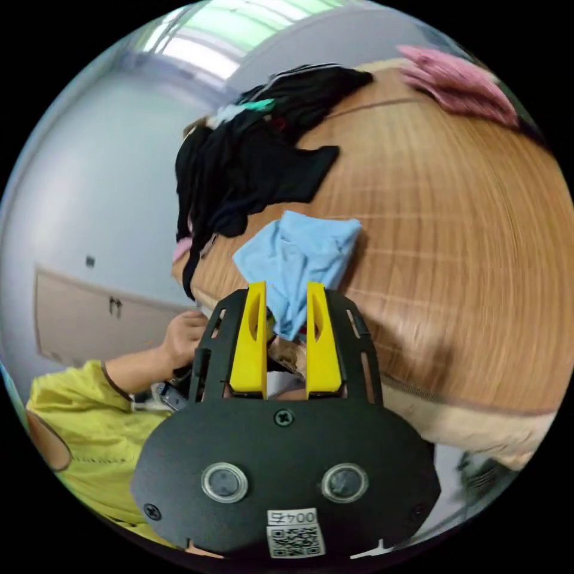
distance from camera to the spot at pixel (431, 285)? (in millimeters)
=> approximately 227 mm
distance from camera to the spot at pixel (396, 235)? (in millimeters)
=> approximately 288 mm
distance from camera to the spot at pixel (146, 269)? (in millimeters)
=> approximately 1696 mm
